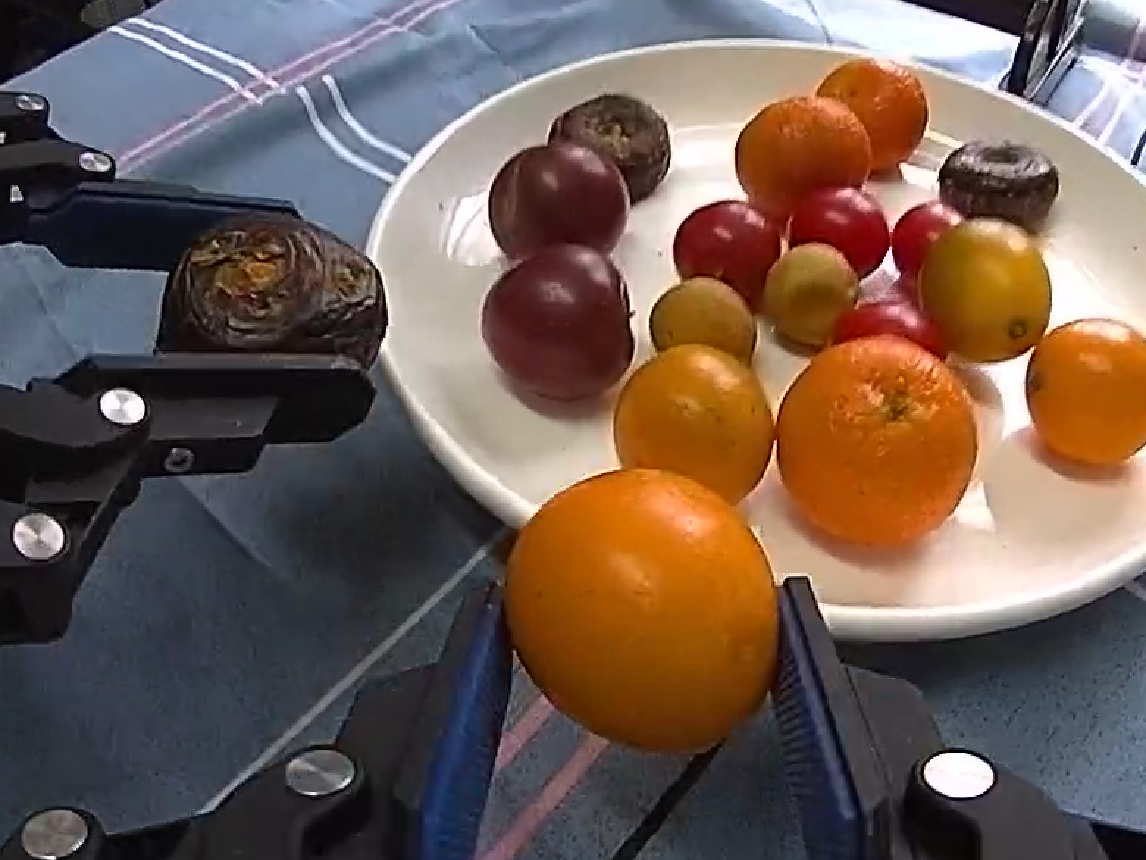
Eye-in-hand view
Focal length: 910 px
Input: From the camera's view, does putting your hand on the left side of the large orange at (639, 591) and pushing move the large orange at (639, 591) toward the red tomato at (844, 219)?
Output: yes
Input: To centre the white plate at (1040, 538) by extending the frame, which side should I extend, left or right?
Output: right
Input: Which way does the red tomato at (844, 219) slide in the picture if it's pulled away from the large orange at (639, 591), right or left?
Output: right
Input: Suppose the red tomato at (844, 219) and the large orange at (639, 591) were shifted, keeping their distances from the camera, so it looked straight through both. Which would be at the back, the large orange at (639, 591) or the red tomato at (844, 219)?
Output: the red tomato
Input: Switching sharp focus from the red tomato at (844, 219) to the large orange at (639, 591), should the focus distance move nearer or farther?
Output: nearer
